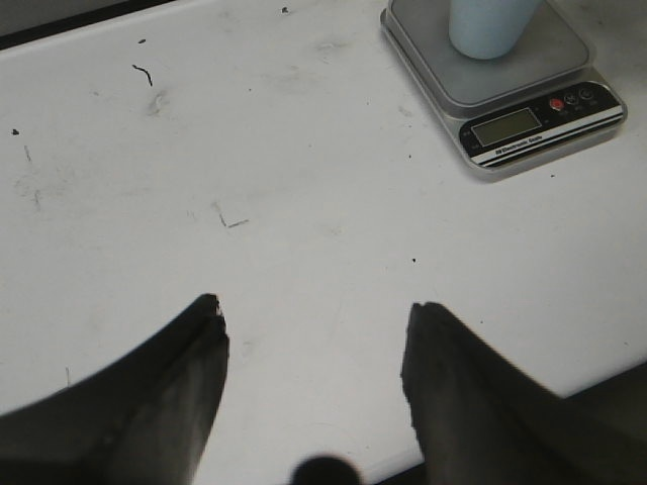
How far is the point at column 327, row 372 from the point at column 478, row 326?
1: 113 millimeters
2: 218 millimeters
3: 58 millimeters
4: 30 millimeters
1
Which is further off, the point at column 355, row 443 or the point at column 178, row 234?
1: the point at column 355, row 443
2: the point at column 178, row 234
2
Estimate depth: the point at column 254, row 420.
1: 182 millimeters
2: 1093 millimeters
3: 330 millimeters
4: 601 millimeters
3
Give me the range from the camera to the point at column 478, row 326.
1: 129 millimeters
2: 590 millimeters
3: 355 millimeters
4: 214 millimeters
3
